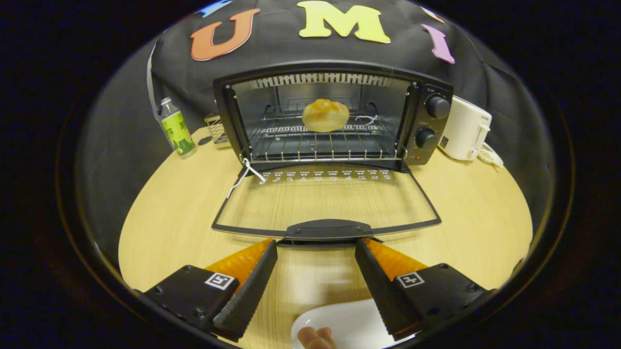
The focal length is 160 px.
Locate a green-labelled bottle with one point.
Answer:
(177,129)

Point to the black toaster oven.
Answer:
(332, 116)

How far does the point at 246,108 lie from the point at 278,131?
92 mm

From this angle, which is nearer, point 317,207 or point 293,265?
point 293,265

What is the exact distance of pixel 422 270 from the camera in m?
0.06

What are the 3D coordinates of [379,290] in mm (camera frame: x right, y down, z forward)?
(42, 81, 68)

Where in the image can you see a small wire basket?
(218, 130)

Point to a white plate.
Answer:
(342, 324)

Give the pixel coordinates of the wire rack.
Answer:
[322,143]

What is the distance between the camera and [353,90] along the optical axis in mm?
348

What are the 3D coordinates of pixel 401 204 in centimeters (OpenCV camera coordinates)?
(12.9, 4.7, 20.2)

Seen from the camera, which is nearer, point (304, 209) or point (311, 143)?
point (304, 209)

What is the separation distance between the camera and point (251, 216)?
0.685 feet

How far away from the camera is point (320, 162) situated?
0.819 feet

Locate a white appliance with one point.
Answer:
(466, 129)

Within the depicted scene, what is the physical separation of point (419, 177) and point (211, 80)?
73.0 cm

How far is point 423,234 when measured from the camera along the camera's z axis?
15.9 cm

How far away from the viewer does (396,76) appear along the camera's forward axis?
0.452 ft

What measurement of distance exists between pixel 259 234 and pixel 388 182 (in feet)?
0.67

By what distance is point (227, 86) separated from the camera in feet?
0.51

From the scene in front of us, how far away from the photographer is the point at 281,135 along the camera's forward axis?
299 mm

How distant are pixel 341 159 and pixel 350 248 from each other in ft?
0.47
